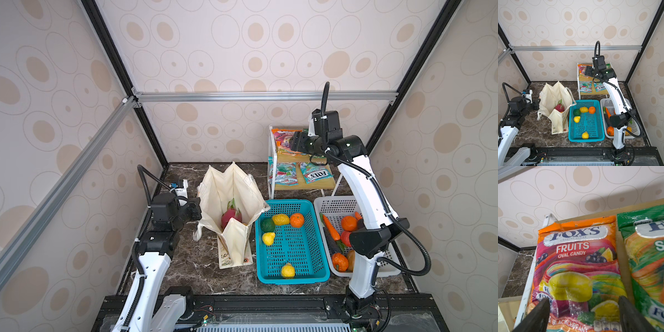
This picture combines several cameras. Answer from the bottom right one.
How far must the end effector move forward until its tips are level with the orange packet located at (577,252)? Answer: About 4.6 cm.
